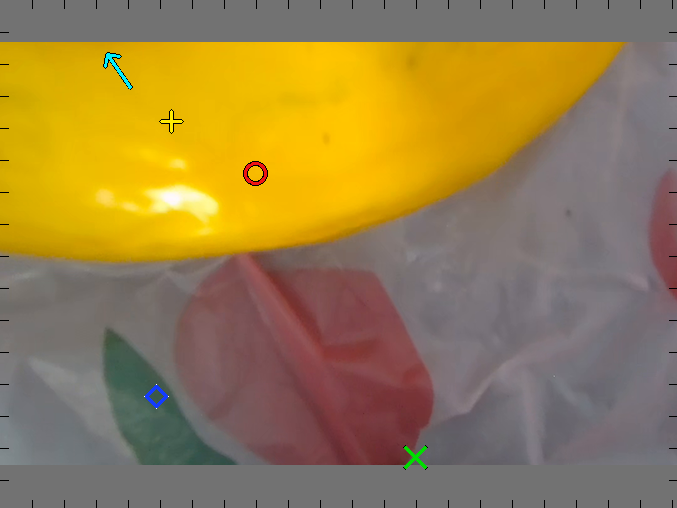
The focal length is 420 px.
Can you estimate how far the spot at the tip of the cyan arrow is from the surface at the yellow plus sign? I get 1.1 centimetres.
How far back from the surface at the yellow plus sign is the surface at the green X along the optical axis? Approximately 3.7 centimetres.
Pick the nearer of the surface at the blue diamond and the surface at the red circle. Going with the surface at the red circle.
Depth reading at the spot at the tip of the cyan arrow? About 5.8 centimetres from the camera.
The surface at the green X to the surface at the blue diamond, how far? ~5.7 centimetres
